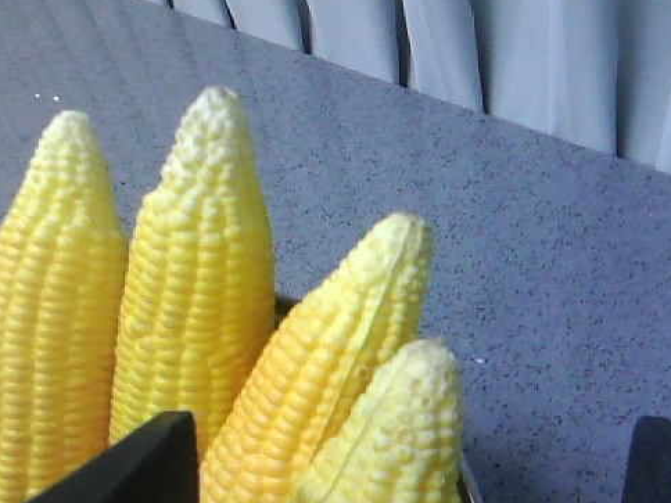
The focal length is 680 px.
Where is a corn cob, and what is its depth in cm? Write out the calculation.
Pixel: (198, 294)
Edges: (130, 259), (273, 279)
Size in the image = √((273 - 130)² + (279 - 259)²) = 144 px
True size ≈ 3.9 cm
Distance from the camera = focal length × true size / size in the image = 680 × 3.9 / 144 = 18.4 cm
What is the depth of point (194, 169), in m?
0.184
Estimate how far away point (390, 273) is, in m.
0.173
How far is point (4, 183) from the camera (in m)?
0.582
